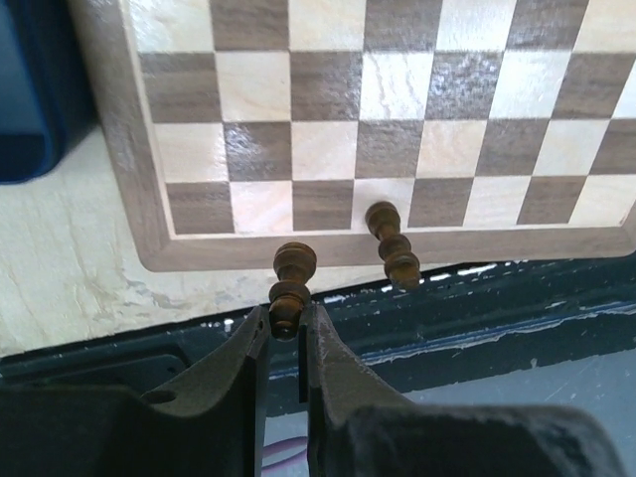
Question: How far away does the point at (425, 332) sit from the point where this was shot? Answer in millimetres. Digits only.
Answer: 308

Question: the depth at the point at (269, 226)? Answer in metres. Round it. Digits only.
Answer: 0.22

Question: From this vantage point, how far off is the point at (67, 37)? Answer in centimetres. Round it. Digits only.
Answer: 16

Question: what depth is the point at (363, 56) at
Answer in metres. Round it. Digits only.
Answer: 0.18

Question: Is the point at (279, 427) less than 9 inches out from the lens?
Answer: no

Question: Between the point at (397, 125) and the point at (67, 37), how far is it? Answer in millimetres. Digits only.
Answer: 140

